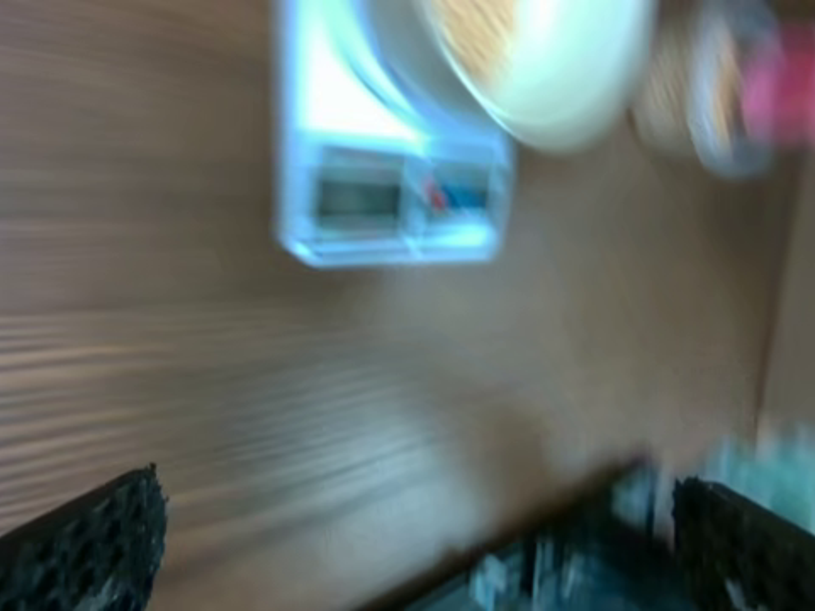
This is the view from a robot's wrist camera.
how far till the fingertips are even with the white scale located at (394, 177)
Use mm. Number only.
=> 231
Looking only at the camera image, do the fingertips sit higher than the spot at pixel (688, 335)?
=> no
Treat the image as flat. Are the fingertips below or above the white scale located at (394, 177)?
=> below
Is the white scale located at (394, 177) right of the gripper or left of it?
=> left
